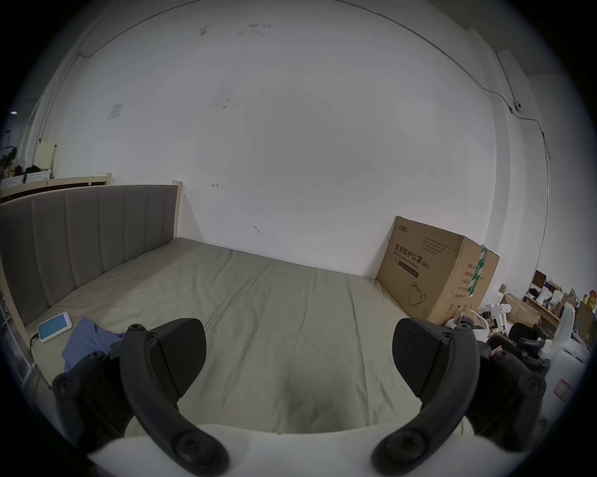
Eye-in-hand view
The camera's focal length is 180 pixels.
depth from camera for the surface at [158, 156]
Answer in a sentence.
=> The surface at [158, 156] is at a depth of 932 millimetres.
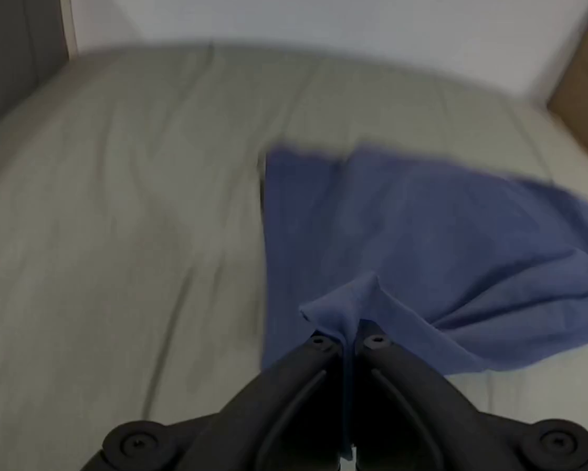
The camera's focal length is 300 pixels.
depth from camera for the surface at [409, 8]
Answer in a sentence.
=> The surface at [409, 8] is at a depth of 543 millimetres.
